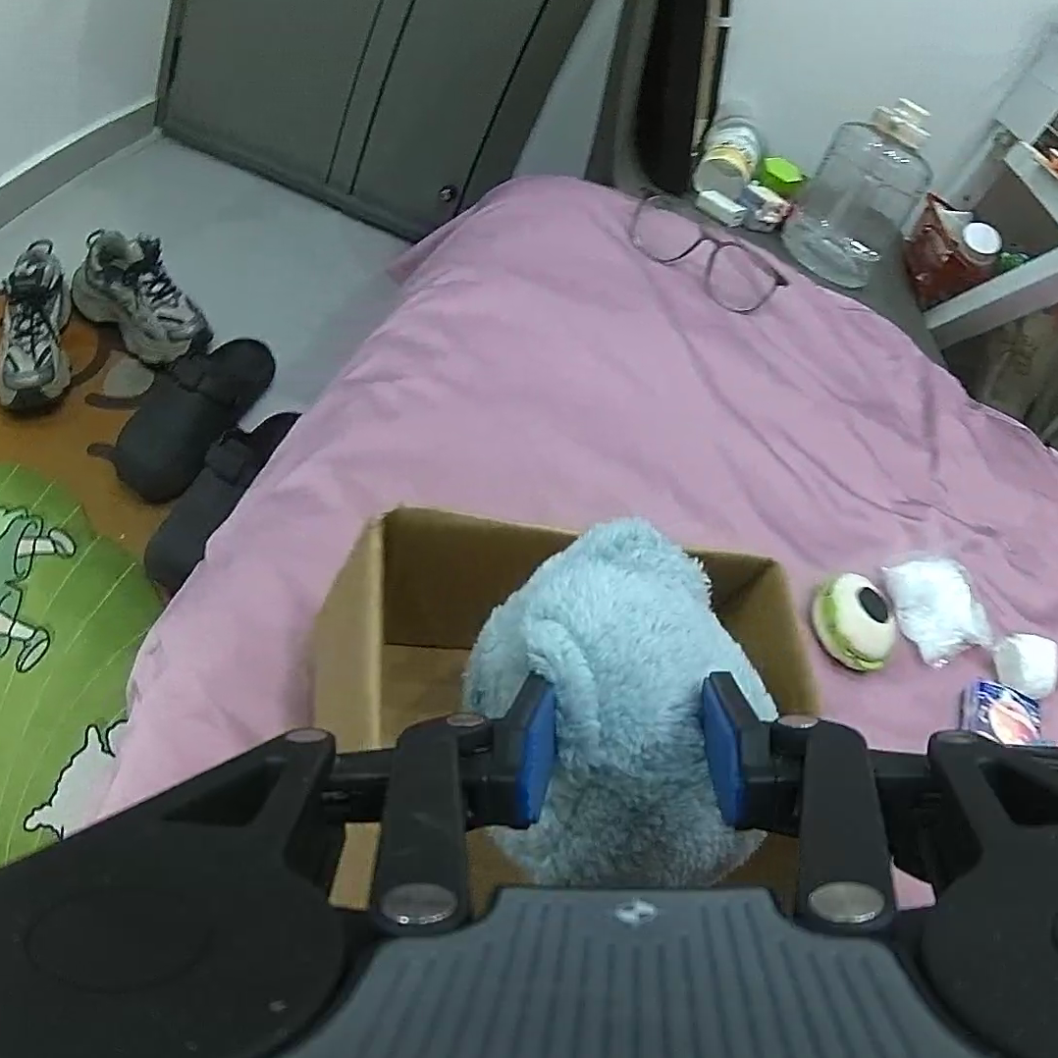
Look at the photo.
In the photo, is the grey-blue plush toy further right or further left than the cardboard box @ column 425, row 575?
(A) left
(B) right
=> (B)
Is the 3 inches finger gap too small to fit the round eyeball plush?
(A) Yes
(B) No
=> (B)
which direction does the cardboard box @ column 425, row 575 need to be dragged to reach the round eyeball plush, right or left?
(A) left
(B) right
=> (B)
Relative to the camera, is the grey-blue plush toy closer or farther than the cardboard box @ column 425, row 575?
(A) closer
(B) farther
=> (A)
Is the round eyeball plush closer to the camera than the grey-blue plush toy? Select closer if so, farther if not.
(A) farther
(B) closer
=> (A)
